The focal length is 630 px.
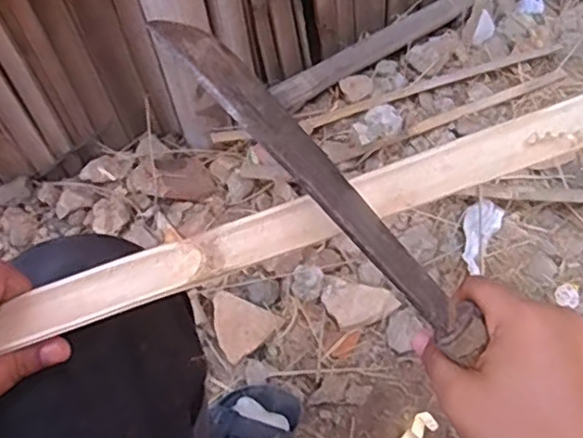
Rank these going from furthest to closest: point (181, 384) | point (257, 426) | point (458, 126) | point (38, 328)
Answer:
point (458, 126), point (257, 426), point (181, 384), point (38, 328)

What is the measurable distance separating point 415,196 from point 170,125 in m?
0.738

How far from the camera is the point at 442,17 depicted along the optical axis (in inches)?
43.84

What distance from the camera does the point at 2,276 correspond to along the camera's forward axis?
0.373 m

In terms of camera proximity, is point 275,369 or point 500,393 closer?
point 500,393

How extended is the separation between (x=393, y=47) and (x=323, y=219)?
788 mm

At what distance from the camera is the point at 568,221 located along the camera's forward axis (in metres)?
0.949

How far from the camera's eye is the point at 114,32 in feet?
2.792

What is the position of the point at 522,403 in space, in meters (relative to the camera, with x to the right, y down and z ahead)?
(0.113, 0.090, 0.302)

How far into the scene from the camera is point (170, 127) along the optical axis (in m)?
1.024

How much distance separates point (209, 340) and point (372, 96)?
18.63 inches

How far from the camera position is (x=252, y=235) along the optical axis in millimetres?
362

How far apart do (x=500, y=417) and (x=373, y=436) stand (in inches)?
21.31

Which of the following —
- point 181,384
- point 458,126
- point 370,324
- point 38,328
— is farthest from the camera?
point 458,126

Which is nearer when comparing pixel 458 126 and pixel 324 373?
pixel 324 373

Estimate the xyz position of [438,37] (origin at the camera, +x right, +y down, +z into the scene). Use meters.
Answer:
(0.271, -0.334, 1.135)

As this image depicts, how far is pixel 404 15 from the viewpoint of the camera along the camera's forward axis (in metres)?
1.103

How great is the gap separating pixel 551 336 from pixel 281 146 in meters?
0.166

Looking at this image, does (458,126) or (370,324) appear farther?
(458,126)

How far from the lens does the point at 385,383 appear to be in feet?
2.787

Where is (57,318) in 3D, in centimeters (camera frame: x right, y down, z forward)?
(-13.0, 5.6, 37.6)

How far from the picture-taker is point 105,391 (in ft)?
1.437

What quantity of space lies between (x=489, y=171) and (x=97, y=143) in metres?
0.741
